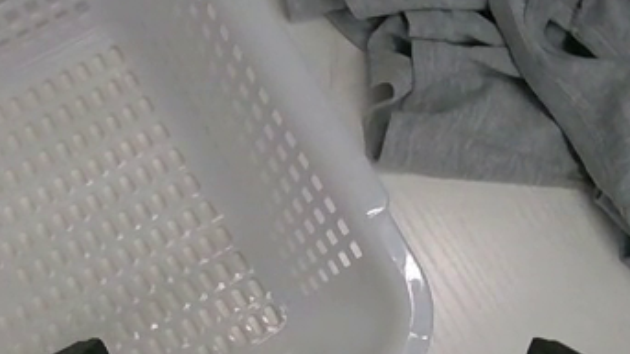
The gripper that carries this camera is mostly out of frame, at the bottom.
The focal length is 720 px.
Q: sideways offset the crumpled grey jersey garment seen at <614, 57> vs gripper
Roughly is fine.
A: 16 cm right.
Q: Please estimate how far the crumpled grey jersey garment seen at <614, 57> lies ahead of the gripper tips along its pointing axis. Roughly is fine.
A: ~25 cm.
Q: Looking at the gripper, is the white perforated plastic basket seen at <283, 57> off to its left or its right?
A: Left.
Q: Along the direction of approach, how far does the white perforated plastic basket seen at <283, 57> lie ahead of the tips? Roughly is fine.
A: ~16 cm.
